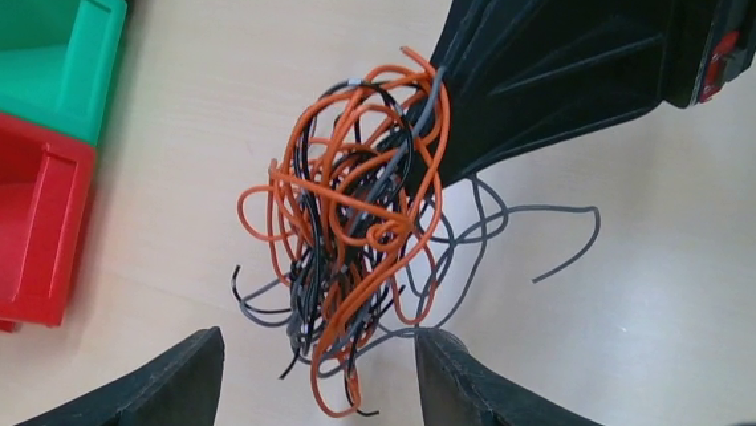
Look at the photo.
Tell me whether the green plastic bin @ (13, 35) is left or right of the end effector.
(1) left
(2) right
(1)
What advance is still needed to bring the fingertips level with the green plastic bin?
(1) 317 millimeters
(2) 448 millimeters
(1)
